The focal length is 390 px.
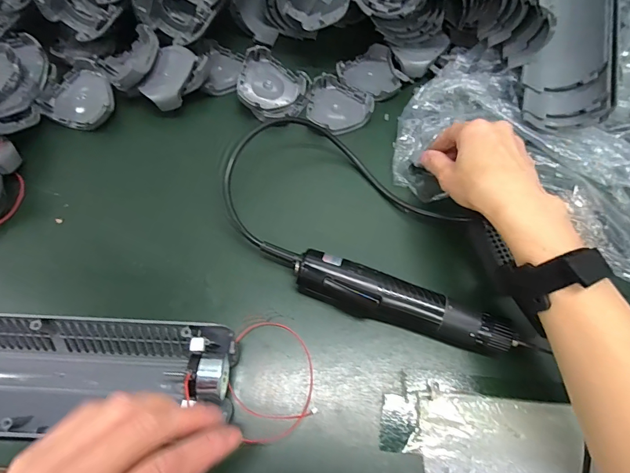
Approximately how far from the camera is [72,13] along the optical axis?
1.521 ft

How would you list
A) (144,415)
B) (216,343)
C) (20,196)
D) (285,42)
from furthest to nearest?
(285,42)
(20,196)
(216,343)
(144,415)

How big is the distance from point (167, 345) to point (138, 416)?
124mm

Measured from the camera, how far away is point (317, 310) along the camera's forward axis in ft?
1.22

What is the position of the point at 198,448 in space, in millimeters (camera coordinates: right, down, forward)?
(-63, 115, 208)

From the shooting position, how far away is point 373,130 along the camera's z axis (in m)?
0.47

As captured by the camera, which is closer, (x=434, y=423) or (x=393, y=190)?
(x=434, y=423)

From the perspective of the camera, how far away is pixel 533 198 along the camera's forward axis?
0.30 m

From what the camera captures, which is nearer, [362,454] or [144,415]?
[144,415]

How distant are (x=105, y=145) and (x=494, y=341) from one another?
455 mm

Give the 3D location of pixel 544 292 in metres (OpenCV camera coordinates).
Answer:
(0.166, 0.041, 0.284)

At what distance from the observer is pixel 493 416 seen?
1.097 ft

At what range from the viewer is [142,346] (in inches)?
12.96

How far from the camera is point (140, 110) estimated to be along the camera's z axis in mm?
459

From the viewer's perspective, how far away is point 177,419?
21.9 cm

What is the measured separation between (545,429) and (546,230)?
6.88 inches

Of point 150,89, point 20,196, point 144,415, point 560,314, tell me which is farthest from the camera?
point 150,89

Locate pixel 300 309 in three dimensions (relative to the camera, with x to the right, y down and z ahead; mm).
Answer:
(-14, 70, 372)

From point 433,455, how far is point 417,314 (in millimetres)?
114

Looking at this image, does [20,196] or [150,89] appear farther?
[150,89]

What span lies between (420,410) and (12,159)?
1.557 feet

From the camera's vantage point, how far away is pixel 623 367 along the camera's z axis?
0.25 m

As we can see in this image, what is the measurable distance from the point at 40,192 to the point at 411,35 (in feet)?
1.55
